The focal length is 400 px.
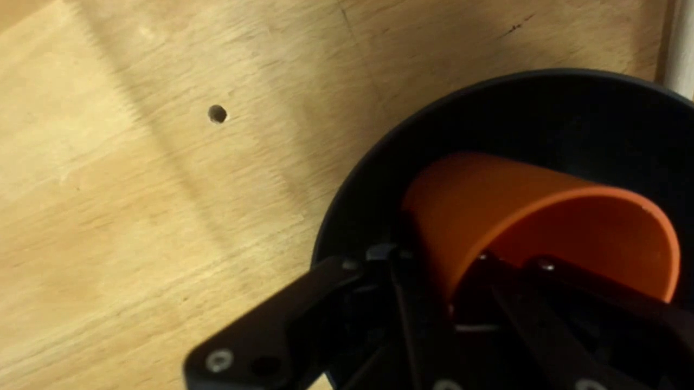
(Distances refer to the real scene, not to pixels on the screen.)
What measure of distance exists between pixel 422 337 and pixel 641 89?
11.1 centimetres

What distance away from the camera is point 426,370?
0.237ft

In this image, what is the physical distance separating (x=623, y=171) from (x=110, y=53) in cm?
24.8

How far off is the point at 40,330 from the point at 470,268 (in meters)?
0.27

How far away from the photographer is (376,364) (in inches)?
3.34

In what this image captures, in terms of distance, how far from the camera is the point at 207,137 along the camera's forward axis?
210mm

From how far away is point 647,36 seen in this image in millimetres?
185

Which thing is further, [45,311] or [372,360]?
[45,311]

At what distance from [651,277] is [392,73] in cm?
13.4

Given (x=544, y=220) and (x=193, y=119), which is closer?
(x=544, y=220)

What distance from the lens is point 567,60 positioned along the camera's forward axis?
0.19 metres

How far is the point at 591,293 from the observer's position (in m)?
0.11

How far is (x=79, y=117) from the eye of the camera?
0.21m

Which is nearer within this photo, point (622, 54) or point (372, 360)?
point (372, 360)

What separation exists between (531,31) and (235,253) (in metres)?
0.19

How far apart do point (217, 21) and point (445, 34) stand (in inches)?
4.38

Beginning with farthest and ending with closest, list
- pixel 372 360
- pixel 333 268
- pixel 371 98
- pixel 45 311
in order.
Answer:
pixel 45 311 > pixel 371 98 > pixel 333 268 > pixel 372 360

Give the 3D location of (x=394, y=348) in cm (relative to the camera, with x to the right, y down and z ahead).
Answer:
(1.0, 3.4, 8.8)

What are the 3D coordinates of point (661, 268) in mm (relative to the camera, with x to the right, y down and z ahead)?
(104, 24, 132)

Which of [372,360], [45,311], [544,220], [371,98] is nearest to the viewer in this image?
[372,360]

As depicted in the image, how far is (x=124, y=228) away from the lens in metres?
0.23

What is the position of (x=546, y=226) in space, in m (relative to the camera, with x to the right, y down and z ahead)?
(0.085, 0.013, 0.170)

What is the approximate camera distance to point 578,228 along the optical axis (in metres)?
0.16
